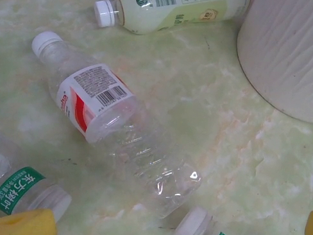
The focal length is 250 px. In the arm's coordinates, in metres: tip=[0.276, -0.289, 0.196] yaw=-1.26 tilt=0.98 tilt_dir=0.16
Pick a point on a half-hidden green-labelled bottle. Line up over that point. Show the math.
Half-hidden green-labelled bottle: pixel (10, 189)
Where the gripper would land: (139, 234)
Offset right in the picture ≈ -0.110 m
Offset up in the picture ≈ 0.026 m
Picture right, in the arm's axes = (cos(yaw), sin(yaw)) = (cos(-1.26), sin(-1.26)) = (0.306, -0.952)
Picture up, in the arm's axes = (-sin(yaw), cos(yaw)) = (0.952, 0.306)
Move = offset right * picture right + offset up * picture up = -0.110 * (0.306, -0.952) + 0.026 * (0.952, 0.306) = (-0.009, 0.113) m
Goal = tip + move = (0.276, -0.289) + (-0.009, 0.113) = (0.267, -0.176) m
Distance to move = sqrt((-0.009)^2 + 0.113^2) = 0.113 m
Lined up already (within 0.02 m)? 0.113 >= 0.02, so no
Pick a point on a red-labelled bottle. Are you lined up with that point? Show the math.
Red-labelled bottle: pixel (109, 125)
Where the gripper would land: (139, 234)
Offset right in the picture ≈ -0.040 m
Offset up in the picture ≈ 0.087 m
Picture right, in the arm's axes = (cos(yaw), sin(yaw)) = (cos(-1.26), sin(-1.26)) = (0.306, -0.952)
Picture up, in the arm's axes = (-sin(yaw), cos(yaw)) = (0.952, 0.306)
Move = offset right * picture right + offset up * picture up = -0.040 * (0.306, -0.952) + 0.087 * (0.952, 0.306) = (0.071, 0.065) m
Goal = tip + move = (0.276, -0.289) + (0.071, 0.065) = (0.347, -0.224) m
Distance to move = sqrt(0.071^2 + 0.065^2) = 0.096 m
Lined up (within 0.02 m)? 0.096 >= 0.02, so no
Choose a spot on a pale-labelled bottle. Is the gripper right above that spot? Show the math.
Pale-labelled bottle: pixel (177, 3)
Where the gripper would land: (139, 234)
Offset right in the picture ≈ 0.019 m
Offset up in the picture ≈ 0.267 m
Picture right, in the arm's axes = (cos(yaw), sin(yaw)) = (cos(-1.26), sin(-1.26)) = (0.306, -0.952)
Picture up, in the arm's axes = (-sin(yaw), cos(yaw)) = (0.952, 0.306)
Move = offset right * picture right + offset up * picture up = 0.019 * (0.306, -0.952) + 0.267 * (0.952, 0.306) = (0.260, 0.064) m
Goal = tip + move = (0.276, -0.289) + (0.260, 0.064) = (0.536, -0.225) m
Distance to move = sqrt(0.260^2 + 0.064^2) = 0.268 m
Lined up (within 0.02 m)? 0.268 >= 0.02, so no
